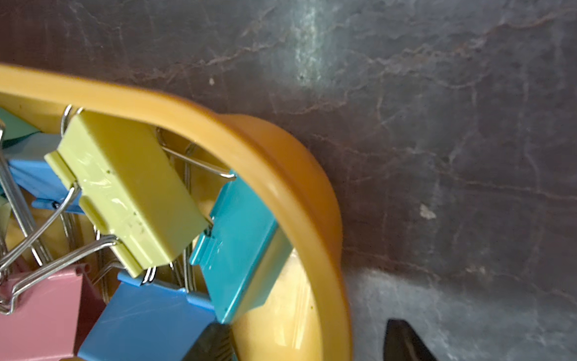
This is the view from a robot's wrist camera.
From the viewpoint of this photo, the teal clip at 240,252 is 118 mm away.
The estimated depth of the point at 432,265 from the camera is 124 mm.
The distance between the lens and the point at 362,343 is 140 mm.
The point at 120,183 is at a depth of 108 mm.
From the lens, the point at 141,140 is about 117 mm away.
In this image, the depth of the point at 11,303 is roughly 144 mm.
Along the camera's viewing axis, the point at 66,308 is 143 mm out.
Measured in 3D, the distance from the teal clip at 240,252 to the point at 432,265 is 71 mm.
